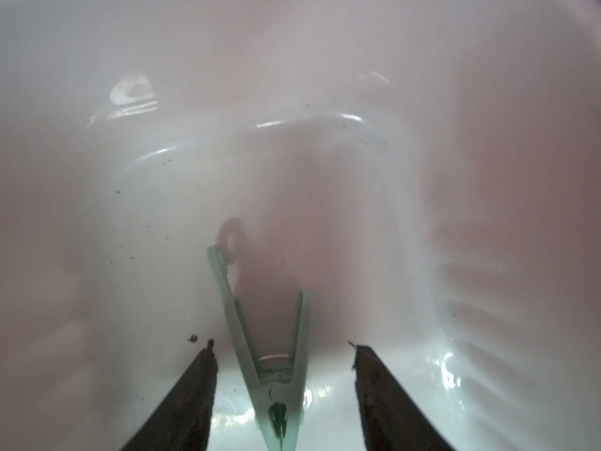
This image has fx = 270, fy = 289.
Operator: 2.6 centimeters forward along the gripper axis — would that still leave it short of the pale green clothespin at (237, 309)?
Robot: no
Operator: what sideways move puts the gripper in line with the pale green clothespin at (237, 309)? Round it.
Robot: left: 2 centimeters
